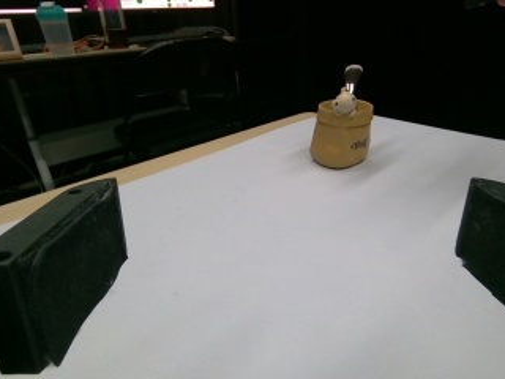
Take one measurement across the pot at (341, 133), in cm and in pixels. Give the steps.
Physical size ~ 7.5 cm
Edges: (315, 130), (370, 136)
Size in the image = sqrt((370 - 315)**2 + (136 - 130)**2) = 55 px
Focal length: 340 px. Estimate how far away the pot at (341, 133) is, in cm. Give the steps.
Distance from the camera = focal length * physical size / size in the image = 340 * 7.5 / 55 = 46.4 cm
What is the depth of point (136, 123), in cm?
143.2
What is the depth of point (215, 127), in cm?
144.3
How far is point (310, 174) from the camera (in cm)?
46.4
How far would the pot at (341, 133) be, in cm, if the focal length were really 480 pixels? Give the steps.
Distance from the camera = focal length * physical size / size in the image = 480 * 7.5 / 55 = 65.5 cm
